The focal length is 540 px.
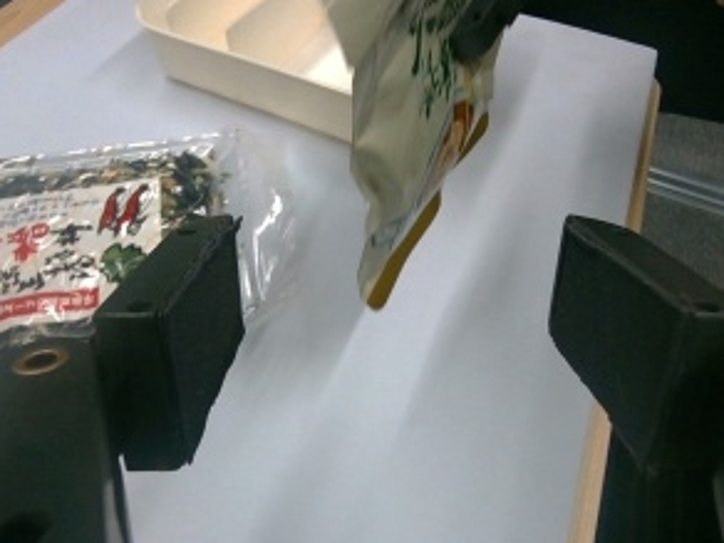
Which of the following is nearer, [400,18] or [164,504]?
[400,18]

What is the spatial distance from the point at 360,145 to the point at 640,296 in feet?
0.387

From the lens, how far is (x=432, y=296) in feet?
1.040

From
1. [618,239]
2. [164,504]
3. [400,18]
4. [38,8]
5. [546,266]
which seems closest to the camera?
[618,239]

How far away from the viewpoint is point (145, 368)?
7.6 centimetres

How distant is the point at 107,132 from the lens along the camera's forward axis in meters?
0.388

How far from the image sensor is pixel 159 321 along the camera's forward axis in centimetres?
7.4

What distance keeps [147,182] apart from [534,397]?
0.267 metres

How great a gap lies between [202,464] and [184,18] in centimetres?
30.6

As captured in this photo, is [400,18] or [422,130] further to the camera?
[422,130]

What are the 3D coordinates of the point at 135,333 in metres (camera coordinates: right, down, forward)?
(-0.032, 0.009, 0.075)

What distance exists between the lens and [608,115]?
0.416 metres

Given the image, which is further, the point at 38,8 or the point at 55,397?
the point at 38,8

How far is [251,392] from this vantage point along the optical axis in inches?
10.99

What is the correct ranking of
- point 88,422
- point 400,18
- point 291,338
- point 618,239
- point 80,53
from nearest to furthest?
point 88,422
point 618,239
point 400,18
point 291,338
point 80,53

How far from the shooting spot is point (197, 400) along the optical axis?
86mm

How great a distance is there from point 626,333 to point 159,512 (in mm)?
232

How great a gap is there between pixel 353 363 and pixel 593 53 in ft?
1.175

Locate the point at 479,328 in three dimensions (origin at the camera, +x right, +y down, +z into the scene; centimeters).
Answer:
(6.7, 3.3, 30.6)

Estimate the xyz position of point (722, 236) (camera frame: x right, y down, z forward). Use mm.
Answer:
(819, -79, 1211)

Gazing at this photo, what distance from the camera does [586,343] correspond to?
96mm

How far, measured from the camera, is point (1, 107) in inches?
15.79
